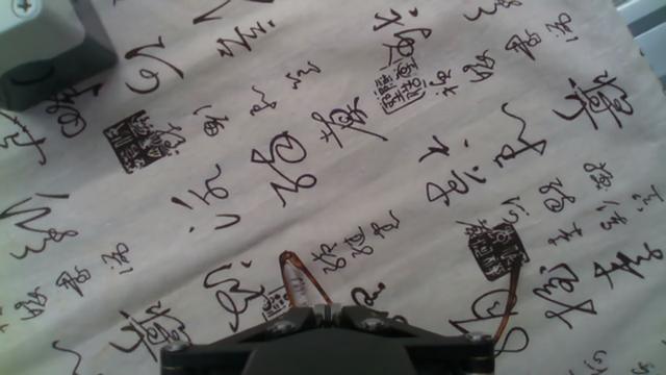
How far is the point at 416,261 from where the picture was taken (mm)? 293mm, roughly.
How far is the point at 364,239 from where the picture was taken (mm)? 292mm, roughly.
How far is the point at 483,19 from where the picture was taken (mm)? 293mm, roughly.
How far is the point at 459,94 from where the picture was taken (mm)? 295mm, roughly.
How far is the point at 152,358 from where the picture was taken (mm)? 285mm, roughly.
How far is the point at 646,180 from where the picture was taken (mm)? 299mm, roughly.
